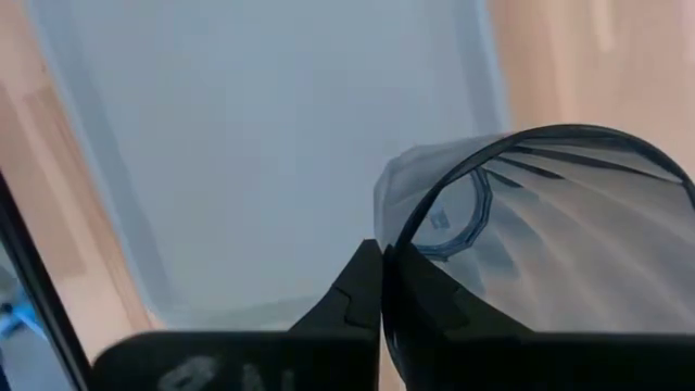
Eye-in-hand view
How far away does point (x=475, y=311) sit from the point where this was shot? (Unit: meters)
0.063 m
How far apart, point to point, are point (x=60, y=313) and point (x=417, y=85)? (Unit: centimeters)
43.5 cm
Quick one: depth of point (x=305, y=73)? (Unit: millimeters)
297 mm
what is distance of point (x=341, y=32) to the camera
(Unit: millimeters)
287 mm
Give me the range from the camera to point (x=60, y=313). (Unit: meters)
0.375 m
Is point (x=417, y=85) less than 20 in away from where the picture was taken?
yep
